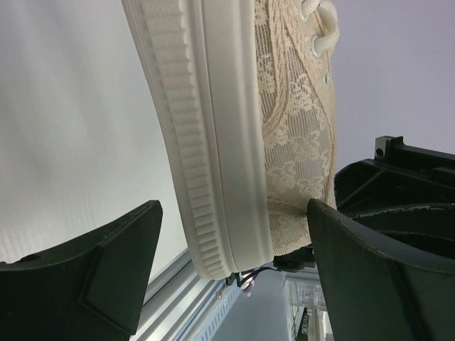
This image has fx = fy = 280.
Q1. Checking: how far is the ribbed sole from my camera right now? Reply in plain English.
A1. The camera is 10.8 centimeters from the ribbed sole.

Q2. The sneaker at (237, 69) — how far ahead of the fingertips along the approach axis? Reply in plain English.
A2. About 1.2 centimeters.

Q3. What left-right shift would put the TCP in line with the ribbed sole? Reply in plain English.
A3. Around 1.0 centimeters left.

